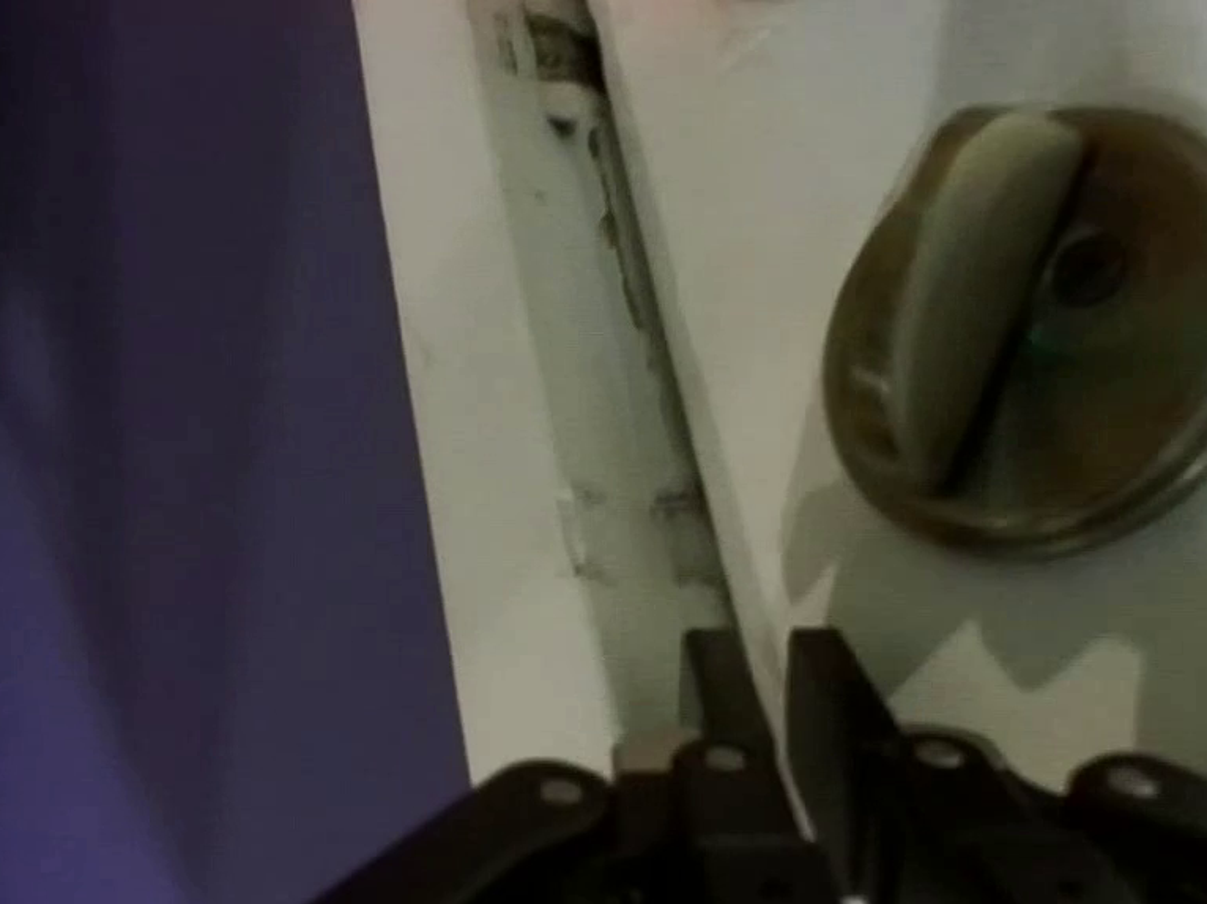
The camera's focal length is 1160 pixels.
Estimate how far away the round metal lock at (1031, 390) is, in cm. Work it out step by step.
True size ≈ 6.1 cm
Endpoints: (959, 546), (1160, 113)
Size in the image = √((1160 − 959)² + (546 − 113)²) = 477 px
Distance from the camera = focal length × true size ÷ size in the image = 1160 × 6.1 ÷ 477 = 14.8 cm
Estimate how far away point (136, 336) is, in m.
0.399
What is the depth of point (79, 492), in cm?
41.1
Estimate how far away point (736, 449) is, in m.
0.202
